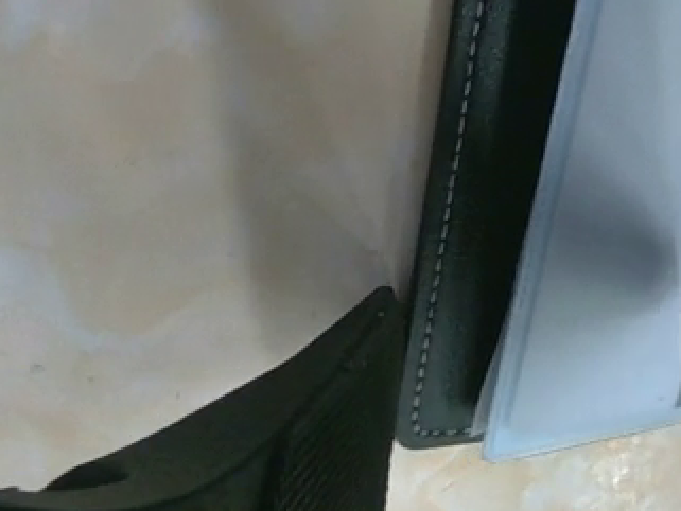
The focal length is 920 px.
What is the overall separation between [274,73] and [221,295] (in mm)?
37

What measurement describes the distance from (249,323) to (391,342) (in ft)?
0.103

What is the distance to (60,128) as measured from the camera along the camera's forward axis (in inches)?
5.21

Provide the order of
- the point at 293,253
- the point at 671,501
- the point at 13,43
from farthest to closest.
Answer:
the point at 671,501 > the point at 293,253 > the point at 13,43

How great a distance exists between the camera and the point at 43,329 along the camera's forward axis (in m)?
0.147

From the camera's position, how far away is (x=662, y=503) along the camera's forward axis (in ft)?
0.642

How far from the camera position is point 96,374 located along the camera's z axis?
0.152 m

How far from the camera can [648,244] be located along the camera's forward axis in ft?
0.490

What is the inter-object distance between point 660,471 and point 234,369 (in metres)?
0.095

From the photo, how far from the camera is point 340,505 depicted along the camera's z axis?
0.101 meters

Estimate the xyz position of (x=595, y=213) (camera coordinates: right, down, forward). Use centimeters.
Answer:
(4.1, -0.7, 14.5)

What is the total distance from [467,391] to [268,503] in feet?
0.295

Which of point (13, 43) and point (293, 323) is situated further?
point (293, 323)

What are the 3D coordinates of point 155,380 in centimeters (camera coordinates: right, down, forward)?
(-2.7, 1.9, 15.5)

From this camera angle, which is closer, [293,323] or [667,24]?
[667,24]

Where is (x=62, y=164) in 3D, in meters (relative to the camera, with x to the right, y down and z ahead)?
(-0.036, -0.013, 0.135)

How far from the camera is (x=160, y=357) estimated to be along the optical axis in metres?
0.153

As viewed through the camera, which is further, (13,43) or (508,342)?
(508,342)

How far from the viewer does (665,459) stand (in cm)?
18.9

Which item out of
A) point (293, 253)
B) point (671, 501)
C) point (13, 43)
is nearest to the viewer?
point (13, 43)

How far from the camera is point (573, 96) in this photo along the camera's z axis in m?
0.135

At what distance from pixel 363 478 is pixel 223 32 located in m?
0.062

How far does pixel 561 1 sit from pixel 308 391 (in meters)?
0.068
